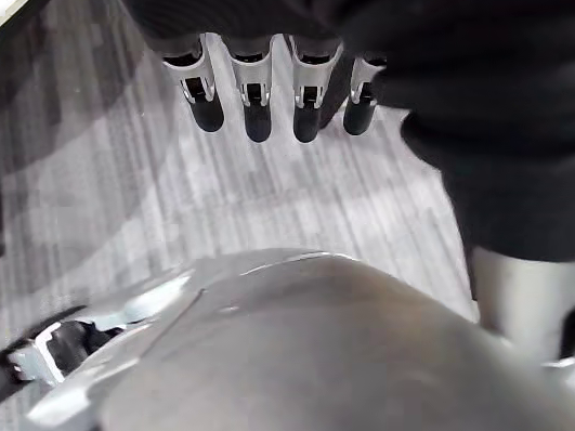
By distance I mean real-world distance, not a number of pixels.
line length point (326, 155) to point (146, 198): 37.3 cm
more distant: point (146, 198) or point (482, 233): point (146, 198)
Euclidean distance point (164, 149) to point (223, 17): 64.8 cm
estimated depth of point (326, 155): 69.2 cm
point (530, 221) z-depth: 6.5 cm
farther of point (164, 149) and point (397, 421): point (164, 149)
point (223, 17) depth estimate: 7.6 cm
